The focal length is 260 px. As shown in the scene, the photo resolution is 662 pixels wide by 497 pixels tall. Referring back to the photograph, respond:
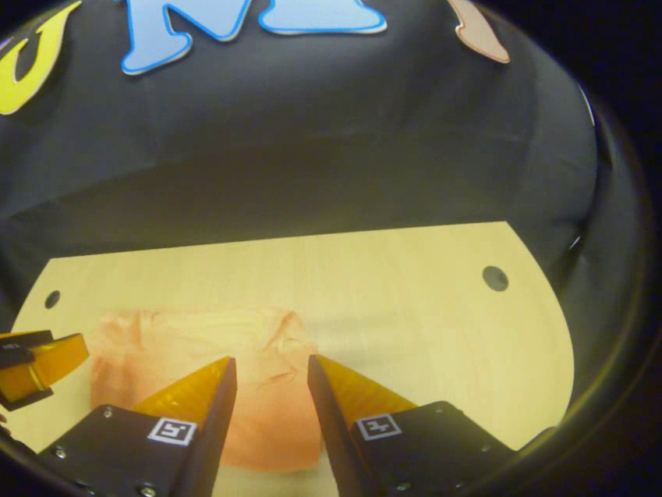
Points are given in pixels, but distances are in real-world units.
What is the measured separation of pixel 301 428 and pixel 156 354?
0.204 meters

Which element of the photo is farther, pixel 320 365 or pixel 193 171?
pixel 193 171

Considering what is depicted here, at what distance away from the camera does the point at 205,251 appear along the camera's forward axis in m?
0.400

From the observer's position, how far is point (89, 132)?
0.675ft

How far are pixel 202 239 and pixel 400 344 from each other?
370mm

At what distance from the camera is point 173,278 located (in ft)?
1.130

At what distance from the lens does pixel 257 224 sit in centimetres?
39.5

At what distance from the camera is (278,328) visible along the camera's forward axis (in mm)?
292

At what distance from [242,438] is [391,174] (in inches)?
16.77

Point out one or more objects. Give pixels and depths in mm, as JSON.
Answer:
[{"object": "table", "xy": [408, 278], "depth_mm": 362}]

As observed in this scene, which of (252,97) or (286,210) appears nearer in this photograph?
(252,97)

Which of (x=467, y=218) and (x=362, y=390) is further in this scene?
(x=467, y=218)

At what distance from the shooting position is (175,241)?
0.395 m

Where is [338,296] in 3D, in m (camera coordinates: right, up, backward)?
(0.011, -0.074, -0.336)

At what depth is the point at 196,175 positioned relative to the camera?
31.0cm

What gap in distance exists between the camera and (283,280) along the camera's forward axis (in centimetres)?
35.6

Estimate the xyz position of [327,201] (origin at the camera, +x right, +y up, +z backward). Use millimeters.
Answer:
(-4, 82, -383)

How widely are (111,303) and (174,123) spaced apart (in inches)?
13.51
